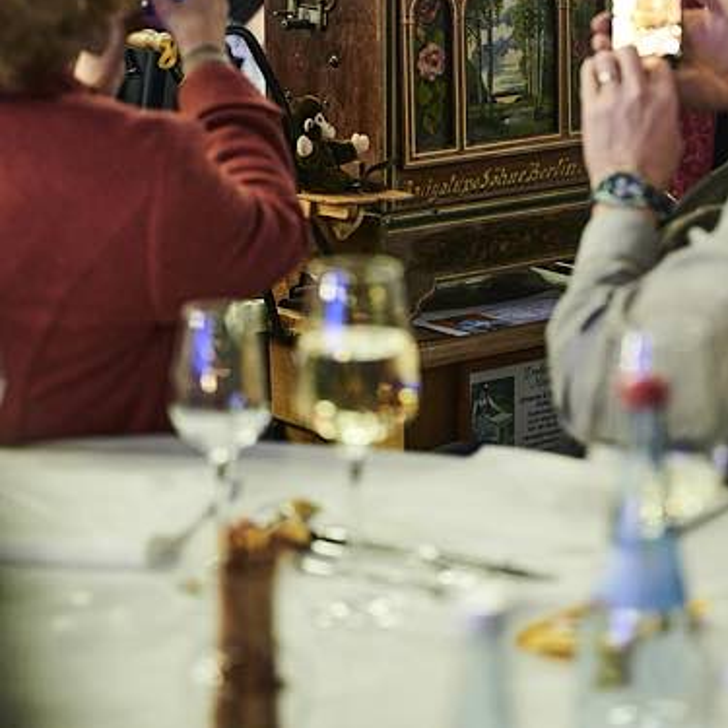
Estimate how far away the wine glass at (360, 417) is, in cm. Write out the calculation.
Edges: (358, 256), (358, 615)
True size parallel to the image plane ≈ 30.9 cm
Size in pixels = 615 − 256 = 359 px
Focal length ≈ 2480 px
Depth = focal length × true size / size in pixels = 2480 × 30.9 / 359 = 213.5 cm
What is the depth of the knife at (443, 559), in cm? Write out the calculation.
Edges: (305, 550), (549, 574)
True size parallel to the image plane ≈ 21.7 cm
Size in pixels = √((549 − 305)² + (574 − 550)²) = 245 px
Depth = focal length × true size / size in pixels = 2480 × 21.7 / 245 = 219.7 cm
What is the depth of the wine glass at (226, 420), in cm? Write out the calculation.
Edges: (210, 302), (221, 512)
True size parallel to the image plane ≈ 17.9 cm
Size in pixels = √((221 − 210)² + (512 − 302)²) = 210 px
Depth = focal length × true size / size in pixels = 2480 × 17.9 / 210 = 211.4 cm
